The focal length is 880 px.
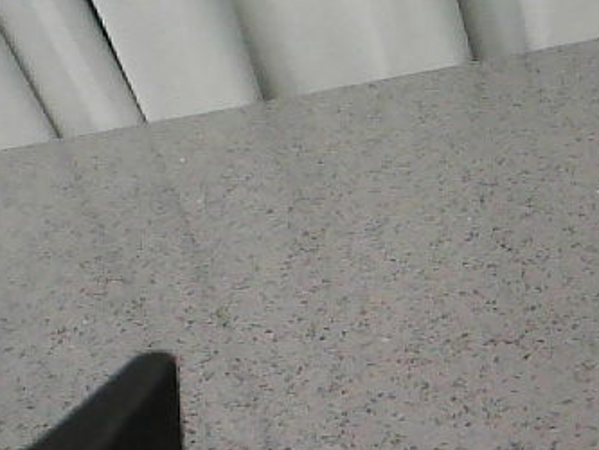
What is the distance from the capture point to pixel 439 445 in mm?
361

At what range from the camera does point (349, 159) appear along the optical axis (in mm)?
577

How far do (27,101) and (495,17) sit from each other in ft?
1.24

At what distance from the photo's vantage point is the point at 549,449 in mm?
341

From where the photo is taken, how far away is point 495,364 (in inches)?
15.20

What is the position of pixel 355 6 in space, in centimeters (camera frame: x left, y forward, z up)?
(-4.1, 64.9, 16.3)

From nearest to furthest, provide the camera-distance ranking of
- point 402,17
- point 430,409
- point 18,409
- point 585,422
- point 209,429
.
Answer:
point 585,422 < point 430,409 < point 209,429 < point 18,409 < point 402,17

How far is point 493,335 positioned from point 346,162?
20.5cm

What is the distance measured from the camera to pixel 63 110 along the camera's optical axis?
737 mm

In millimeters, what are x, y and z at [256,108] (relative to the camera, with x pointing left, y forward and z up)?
(33, 685, 90)

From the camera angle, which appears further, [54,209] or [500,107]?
[54,209]

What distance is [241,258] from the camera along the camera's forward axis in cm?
52.0

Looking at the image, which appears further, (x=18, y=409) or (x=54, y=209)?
(x=54, y=209)

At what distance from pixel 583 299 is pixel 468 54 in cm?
29.9

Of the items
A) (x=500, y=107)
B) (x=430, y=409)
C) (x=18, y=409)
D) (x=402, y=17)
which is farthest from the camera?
(x=402, y=17)

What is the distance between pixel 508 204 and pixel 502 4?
0.21 m

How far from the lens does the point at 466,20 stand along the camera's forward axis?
0.64 metres

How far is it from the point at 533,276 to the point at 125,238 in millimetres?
272

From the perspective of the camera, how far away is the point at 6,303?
0.56 m

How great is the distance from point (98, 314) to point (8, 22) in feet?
0.98

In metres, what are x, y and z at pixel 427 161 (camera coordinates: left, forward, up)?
(-0.080, 0.546, 0.040)

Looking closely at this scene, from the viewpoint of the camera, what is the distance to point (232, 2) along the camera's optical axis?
668 mm

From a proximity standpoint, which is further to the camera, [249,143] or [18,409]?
[249,143]
